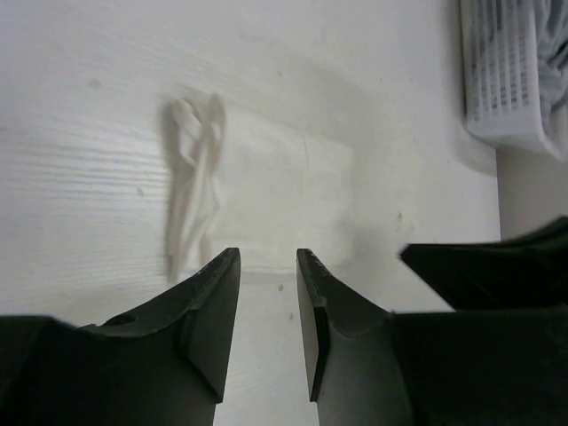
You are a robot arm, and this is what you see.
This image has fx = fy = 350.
Input: Find the real distance, not the image one, between the point at (471, 193) and the clothes seen at (267, 200). Use cm. Use a full sentence. It may not be in the frame, in which case answer 'unknown'.
Output: The distance of the point at (471, 193) from the clothes seen at (267, 200) is about 44.3 cm.
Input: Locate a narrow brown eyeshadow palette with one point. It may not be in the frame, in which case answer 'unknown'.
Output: unknown
Input: camera to the point at (390, 263) distance pls
Use cm. Use a full sentence.
Output: Looking through the camera, the point at (390, 263) is about 38.9 cm away.
